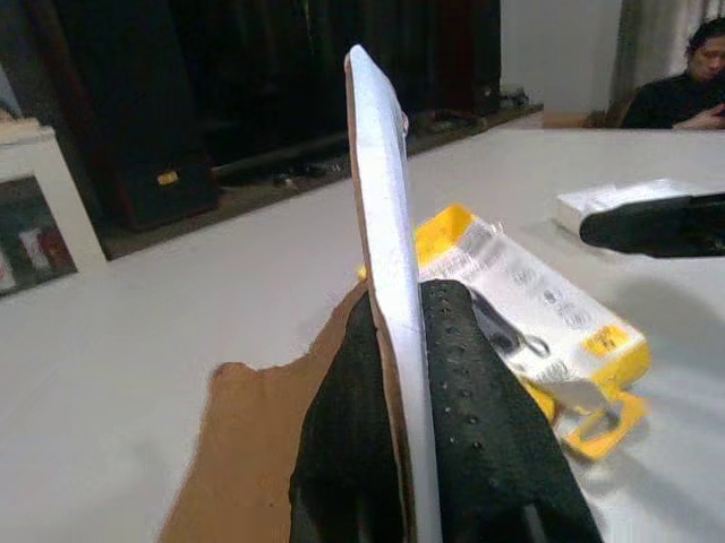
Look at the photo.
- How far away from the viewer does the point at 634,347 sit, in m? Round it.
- 0.24 metres
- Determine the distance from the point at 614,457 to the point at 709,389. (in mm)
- 84 millimetres
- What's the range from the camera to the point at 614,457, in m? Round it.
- 0.23 metres
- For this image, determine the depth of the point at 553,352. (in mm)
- 255 millimetres
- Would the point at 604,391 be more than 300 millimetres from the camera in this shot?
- nope
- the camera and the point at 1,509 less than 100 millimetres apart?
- nope
